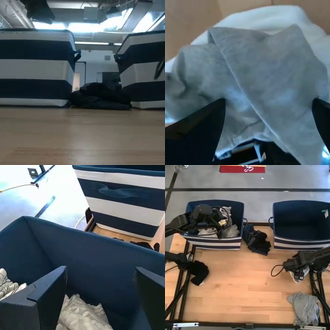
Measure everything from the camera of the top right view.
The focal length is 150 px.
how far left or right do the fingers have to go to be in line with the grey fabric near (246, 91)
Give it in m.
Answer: left by 0.016 m
